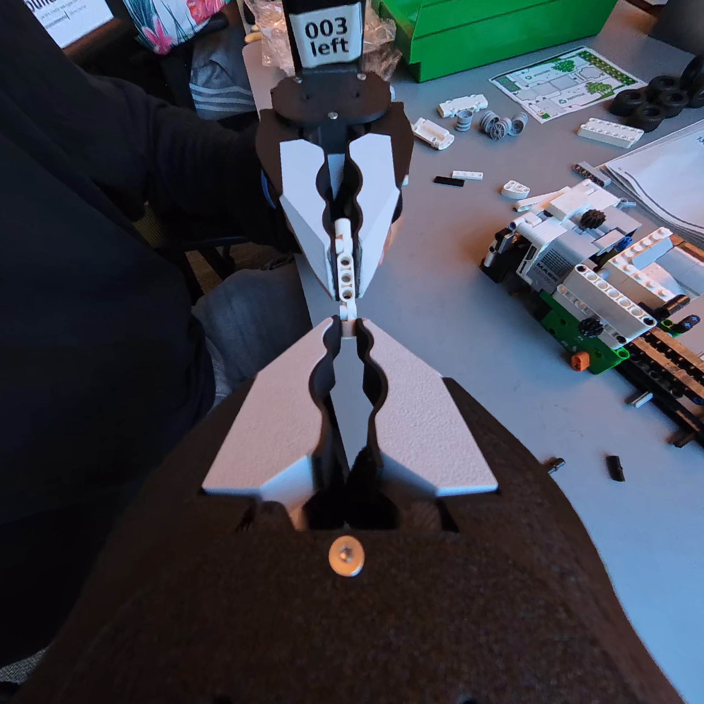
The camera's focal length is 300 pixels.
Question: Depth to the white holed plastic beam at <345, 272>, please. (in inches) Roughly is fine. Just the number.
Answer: 5

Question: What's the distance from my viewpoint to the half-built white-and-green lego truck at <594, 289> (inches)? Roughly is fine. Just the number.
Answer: 7

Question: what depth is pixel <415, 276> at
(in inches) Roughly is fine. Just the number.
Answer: 11

